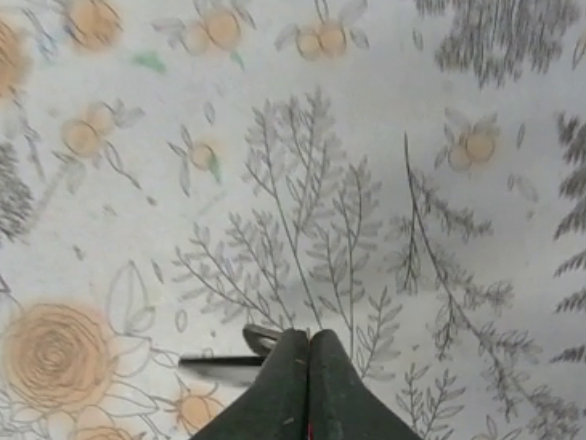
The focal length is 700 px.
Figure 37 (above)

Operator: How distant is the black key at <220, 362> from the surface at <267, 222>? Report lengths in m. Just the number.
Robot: 0.052
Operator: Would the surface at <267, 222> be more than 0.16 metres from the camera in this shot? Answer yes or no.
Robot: Yes.
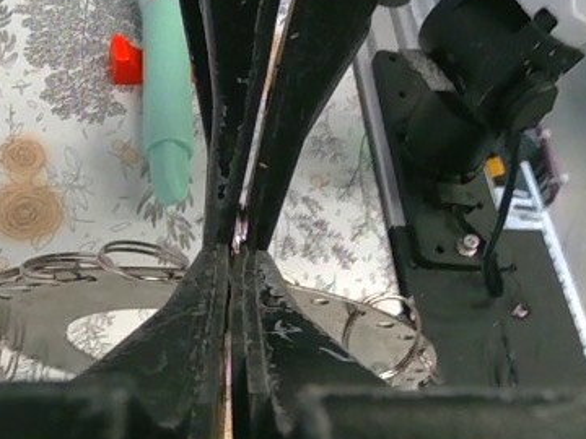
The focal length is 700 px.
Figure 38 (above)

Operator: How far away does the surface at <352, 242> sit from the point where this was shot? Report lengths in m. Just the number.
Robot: 0.470
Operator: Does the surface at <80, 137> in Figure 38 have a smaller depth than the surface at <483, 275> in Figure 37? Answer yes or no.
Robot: No.
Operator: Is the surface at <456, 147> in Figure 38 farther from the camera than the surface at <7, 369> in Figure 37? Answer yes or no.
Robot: Yes.
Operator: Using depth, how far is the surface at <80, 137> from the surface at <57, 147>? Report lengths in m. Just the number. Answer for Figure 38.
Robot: 0.017
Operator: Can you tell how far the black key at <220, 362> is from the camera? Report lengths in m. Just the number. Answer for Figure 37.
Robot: 0.242
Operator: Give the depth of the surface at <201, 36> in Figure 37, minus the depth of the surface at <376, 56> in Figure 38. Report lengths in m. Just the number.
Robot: -0.324
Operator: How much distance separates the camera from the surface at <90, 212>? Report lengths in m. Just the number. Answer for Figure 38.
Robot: 0.423
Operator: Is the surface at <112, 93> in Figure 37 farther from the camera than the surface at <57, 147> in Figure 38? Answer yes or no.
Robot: No.
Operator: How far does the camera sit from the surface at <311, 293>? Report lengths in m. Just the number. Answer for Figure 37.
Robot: 0.239
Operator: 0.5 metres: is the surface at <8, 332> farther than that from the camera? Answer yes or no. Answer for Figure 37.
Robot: No.
